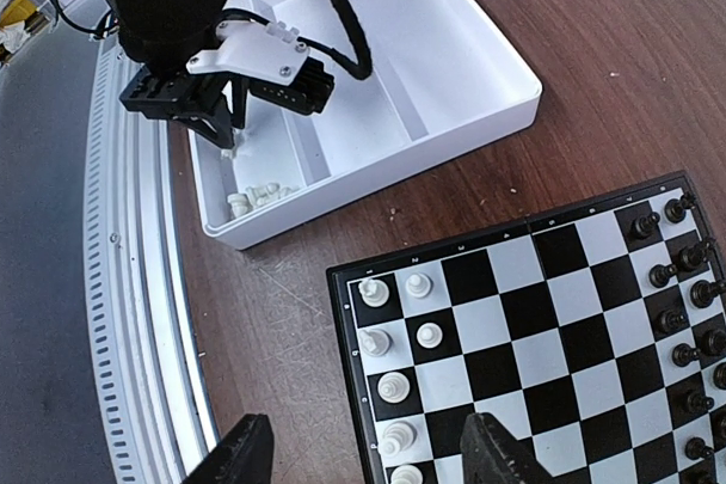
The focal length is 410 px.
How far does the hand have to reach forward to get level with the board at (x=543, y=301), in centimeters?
approx. 13.4cm
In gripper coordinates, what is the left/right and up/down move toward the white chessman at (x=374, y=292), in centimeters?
right 0.6cm and down 5.0cm
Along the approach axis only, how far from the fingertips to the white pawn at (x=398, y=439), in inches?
approx. 3.5in
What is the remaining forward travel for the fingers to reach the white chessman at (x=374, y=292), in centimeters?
approx. 14.3cm
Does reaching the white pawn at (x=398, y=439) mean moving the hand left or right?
right
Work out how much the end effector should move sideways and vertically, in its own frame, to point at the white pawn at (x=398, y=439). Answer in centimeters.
right 2.1cm and down 12.7cm
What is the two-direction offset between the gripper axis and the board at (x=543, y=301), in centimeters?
right 11.4cm and down 5.5cm
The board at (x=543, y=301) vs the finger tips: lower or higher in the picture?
higher
